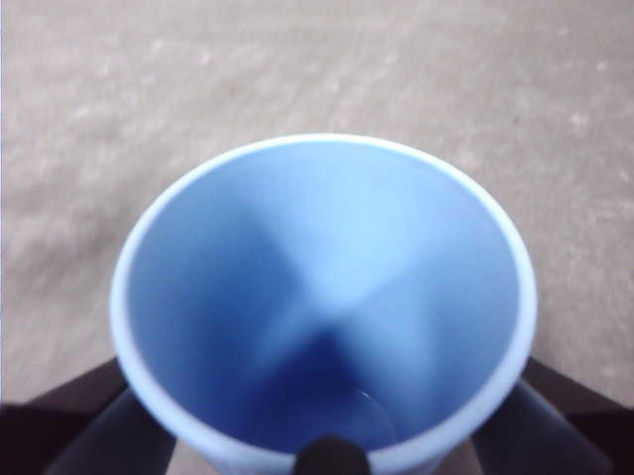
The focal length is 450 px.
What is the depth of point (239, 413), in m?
0.134
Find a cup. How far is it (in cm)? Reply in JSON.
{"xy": [322, 298], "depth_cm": 13.8}
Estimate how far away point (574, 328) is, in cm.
18.9
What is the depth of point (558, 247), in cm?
22.1
